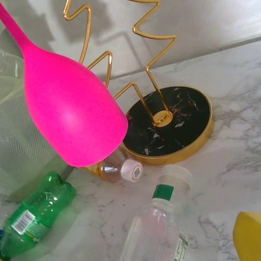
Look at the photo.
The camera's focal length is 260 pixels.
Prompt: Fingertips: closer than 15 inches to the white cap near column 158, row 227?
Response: Yes.

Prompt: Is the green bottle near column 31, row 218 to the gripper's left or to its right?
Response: Left.

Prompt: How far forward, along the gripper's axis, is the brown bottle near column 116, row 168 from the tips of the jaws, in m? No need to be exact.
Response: 0.24 metres.

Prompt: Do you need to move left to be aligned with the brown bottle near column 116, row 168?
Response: No.

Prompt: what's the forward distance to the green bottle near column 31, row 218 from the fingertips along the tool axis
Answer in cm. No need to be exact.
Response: 21 centimetres.

